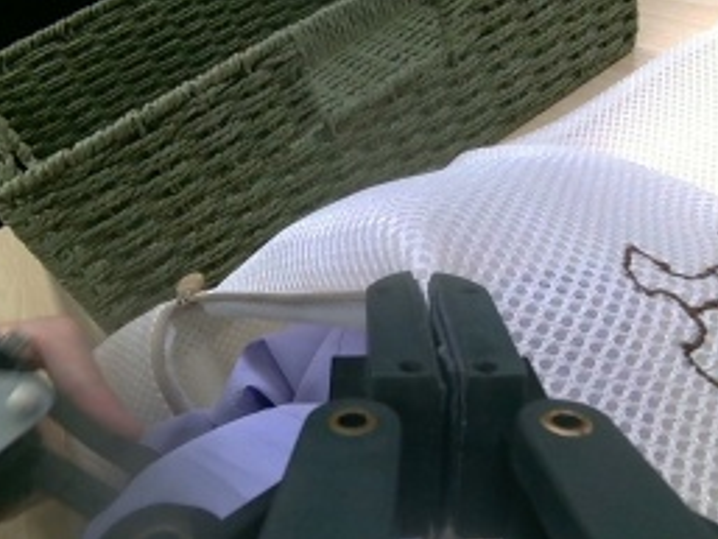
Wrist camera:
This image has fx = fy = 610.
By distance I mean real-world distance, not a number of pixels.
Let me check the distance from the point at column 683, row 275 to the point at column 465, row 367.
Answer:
roughly 4.8 in
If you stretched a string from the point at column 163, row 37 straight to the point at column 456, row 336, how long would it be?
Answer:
It comes to 18.5 in.
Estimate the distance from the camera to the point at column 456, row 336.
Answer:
Depth: 3.5 in.
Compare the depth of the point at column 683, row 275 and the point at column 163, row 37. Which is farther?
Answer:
Looks like the point at column 163, row 37.
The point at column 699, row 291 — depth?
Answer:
The depth is 6.7 in.
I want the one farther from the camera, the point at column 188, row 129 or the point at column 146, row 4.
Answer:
The point at column 146, row 4 is deeper.
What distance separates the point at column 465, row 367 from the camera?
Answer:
That's 3.2 in.
